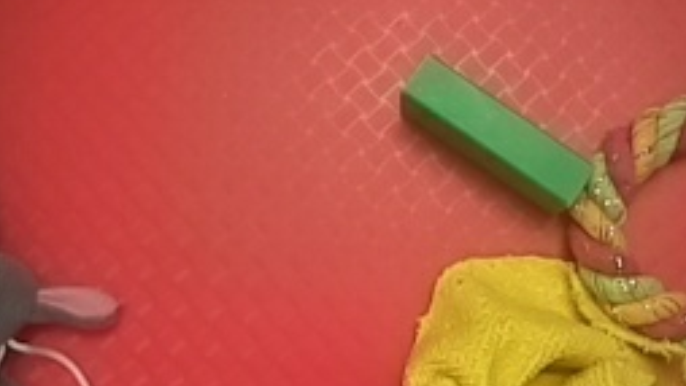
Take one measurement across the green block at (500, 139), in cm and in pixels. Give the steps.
Actual size ≈ 6.3 cm
Opposite edges: (407, 78), (583, 195)
Apparent size = √((583 − 407)² + (195 − 78)²) = 211 px
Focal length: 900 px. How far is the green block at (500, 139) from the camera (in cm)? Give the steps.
Distance = focal length × actual size ÷ apparent size = 900 × 6.3 ÷ 211 = 26.9 cm
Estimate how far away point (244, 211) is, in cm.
29.9
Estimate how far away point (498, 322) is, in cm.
25.8
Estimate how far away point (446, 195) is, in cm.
29.6
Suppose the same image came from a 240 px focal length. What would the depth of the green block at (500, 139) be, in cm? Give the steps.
Distance = focal length × actual size ÷ apparent size = 240 × 6.3 ÷ 211 = 7.2 cm
